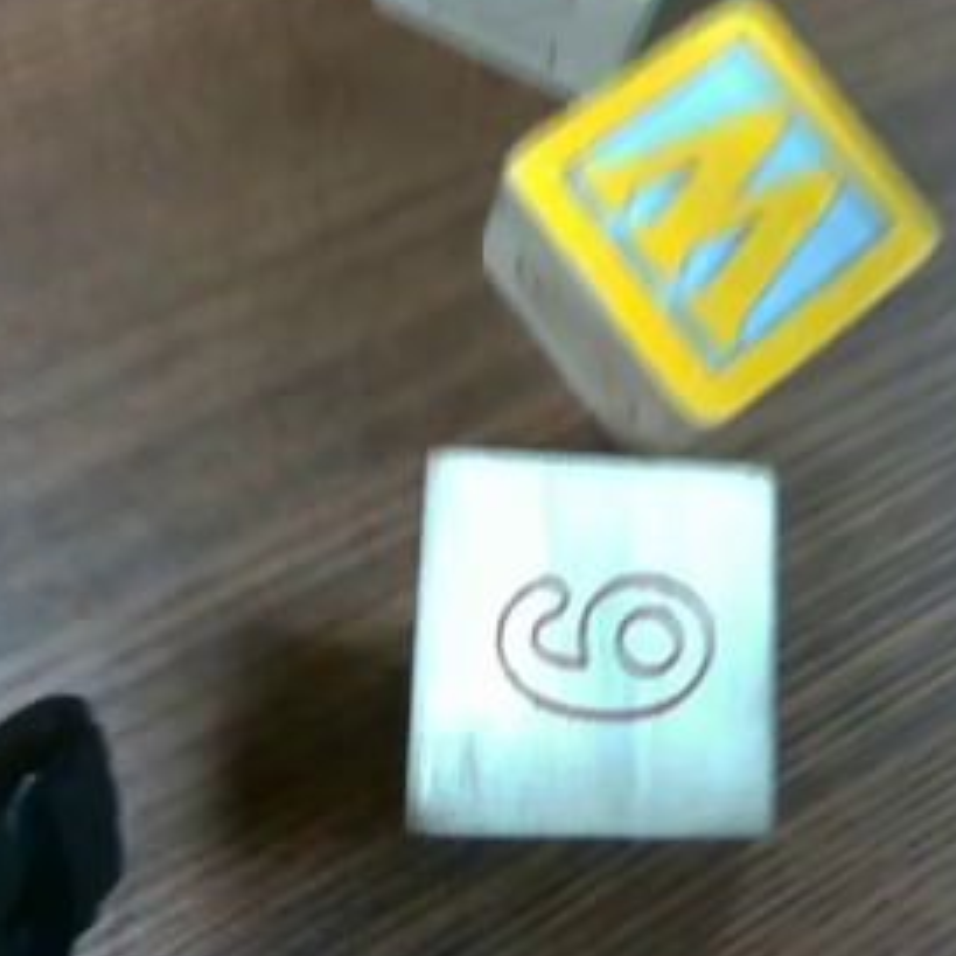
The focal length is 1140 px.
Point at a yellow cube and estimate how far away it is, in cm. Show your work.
Position in the image: (709, 225)
Edges: (593, 95), (801, 363)
Size in the image = √((801 − 593)² + (363 − 95)²) = 339 px
Real size ≈ 3.0 cm
Distance = focal length × real size ÷ size in the image = 1140 × 3.0 ÷ 339 = 10.1 cm
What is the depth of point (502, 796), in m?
0.092
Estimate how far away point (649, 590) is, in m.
0.098
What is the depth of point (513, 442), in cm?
12.6
